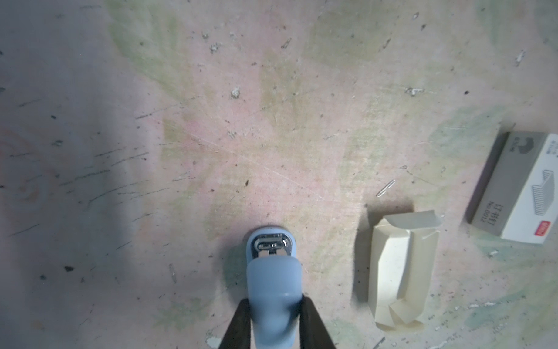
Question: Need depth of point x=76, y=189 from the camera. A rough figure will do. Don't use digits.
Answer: ten centimetres

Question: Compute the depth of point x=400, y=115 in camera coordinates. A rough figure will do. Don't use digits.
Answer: eleven centimetres

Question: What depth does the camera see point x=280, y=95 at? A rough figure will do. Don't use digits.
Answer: ten centimetres

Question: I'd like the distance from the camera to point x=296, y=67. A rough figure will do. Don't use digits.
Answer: ten centimetres

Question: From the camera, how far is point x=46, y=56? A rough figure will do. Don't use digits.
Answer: nine centimetres

